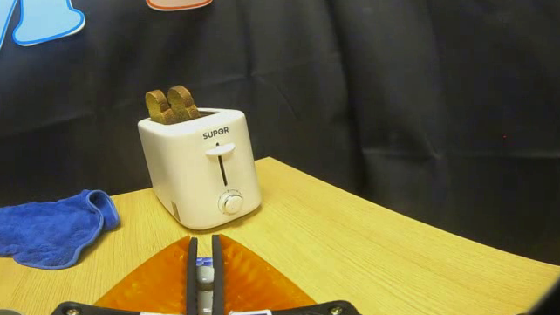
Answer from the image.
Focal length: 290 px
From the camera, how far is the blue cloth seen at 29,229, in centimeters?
~27.4 centimeters
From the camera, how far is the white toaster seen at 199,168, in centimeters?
~30.6 centimeters
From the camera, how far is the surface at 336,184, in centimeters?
~59.3 centimeters
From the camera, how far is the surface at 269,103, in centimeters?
~59.5 centimeters
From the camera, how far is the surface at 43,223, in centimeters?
~29.6 centimeters
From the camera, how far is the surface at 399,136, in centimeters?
~47.9 centimeters
